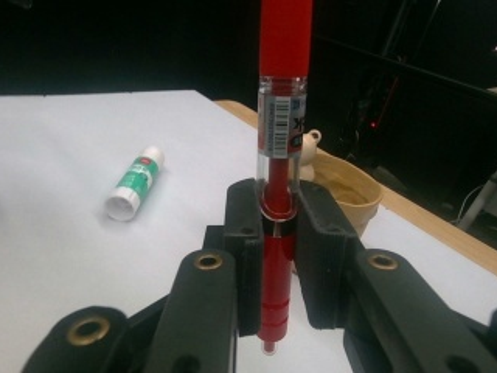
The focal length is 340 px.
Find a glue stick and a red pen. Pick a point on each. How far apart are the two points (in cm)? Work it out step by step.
Glue stick: pixel (126, 198), depth ≈ 26.6 cm
Red pen: pixel (281, 145), depth ≈ 7.4 cm
Difference in the image plane ≈ 10.0 cm
Depth difference = 26.6 − 7.4 = 19.2 cm
Straight-line distance = √(difference in the image plane² + depth difference²) = √(10.0² + 19.2²) = 21.6 cm
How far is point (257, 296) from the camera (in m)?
0.071
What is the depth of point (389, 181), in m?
1.985
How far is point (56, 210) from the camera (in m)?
0.270
